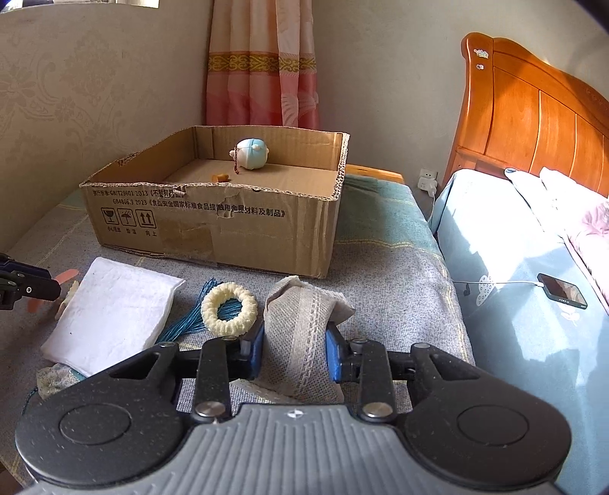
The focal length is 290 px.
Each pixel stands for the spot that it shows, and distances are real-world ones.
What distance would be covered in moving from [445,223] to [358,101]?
0.612 m

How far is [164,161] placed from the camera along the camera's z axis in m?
0.353

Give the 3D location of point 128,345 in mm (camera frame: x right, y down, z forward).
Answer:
(-109, 55, 156)

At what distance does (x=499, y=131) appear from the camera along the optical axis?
2.637ft

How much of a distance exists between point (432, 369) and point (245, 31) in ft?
3.022

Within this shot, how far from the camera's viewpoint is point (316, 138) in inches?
15.32

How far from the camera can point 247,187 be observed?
0.193 metres

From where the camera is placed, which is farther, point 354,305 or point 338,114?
point 338,114

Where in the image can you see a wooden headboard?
(533, 114)

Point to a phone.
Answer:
[562, 295]

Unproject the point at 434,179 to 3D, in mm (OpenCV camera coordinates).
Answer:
(633, -374, 1155)

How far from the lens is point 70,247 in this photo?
0.848 feet

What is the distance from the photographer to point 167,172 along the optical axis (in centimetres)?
36.8

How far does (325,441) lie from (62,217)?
0.447 meters

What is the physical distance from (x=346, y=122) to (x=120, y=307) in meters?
1.163

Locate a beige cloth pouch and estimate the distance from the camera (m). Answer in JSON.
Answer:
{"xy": [301, 324], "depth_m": 0.136}

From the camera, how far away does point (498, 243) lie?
23.54 inches

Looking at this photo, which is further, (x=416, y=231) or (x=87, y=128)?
(x=87, y=128)

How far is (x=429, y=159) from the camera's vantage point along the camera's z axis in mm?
1121

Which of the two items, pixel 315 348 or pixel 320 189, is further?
pixel 320 189
